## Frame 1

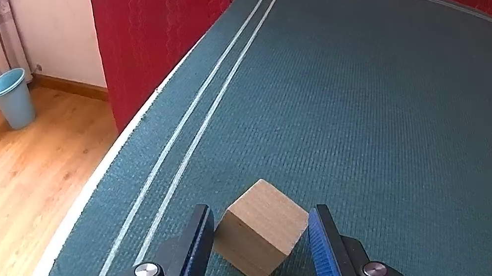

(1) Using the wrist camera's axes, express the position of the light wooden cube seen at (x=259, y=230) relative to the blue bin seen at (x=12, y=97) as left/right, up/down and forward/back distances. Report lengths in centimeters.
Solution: right by 116.1, down by 20.2 and back by 94.0
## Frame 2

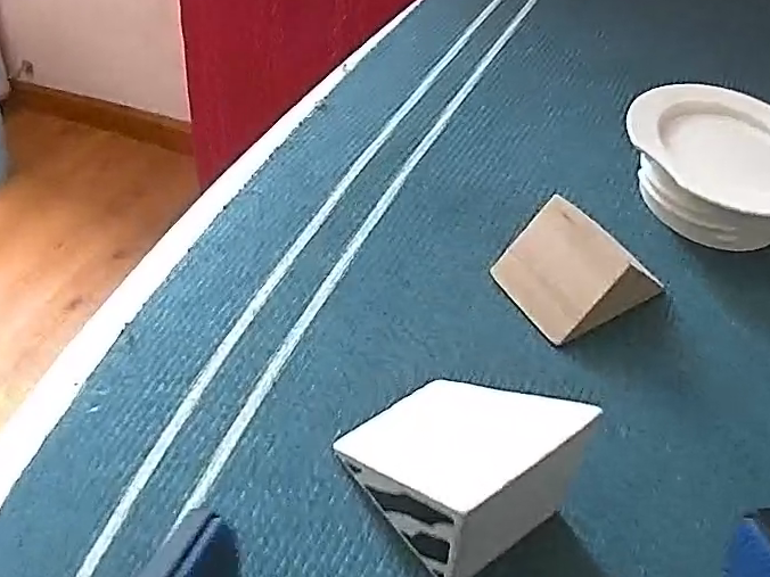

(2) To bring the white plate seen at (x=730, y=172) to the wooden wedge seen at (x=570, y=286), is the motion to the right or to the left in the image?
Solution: left
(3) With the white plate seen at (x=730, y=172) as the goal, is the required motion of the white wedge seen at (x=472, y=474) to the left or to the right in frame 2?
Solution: right
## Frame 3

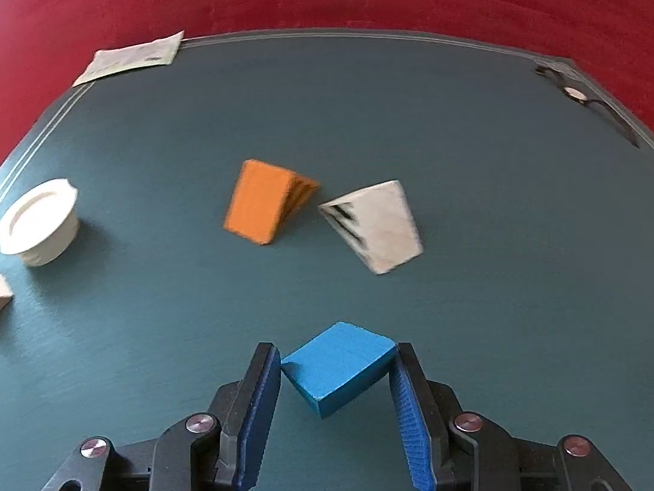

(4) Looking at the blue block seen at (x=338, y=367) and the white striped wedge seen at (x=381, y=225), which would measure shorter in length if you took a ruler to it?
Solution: blue block
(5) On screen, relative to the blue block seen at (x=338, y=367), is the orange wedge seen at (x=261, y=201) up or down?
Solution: up
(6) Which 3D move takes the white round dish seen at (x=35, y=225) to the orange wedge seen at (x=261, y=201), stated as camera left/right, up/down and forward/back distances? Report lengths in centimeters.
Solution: right by 14.4, up by 1.0 and forward by 2.1
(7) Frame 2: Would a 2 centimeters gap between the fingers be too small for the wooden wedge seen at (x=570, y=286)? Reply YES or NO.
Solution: YES
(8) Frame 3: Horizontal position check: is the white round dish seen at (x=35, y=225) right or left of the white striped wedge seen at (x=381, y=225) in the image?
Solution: left
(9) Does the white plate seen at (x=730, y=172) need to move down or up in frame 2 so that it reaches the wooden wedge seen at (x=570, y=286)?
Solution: down
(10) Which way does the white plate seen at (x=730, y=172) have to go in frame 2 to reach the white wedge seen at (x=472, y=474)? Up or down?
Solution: down
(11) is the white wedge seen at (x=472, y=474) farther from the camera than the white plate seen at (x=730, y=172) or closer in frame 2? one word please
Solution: closer
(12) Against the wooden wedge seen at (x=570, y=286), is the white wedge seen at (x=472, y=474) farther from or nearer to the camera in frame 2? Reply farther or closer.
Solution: closer
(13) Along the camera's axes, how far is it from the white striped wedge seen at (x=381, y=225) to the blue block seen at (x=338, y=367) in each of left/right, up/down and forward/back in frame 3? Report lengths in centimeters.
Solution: left by 2.2, down by 4.9 and back by 7.2
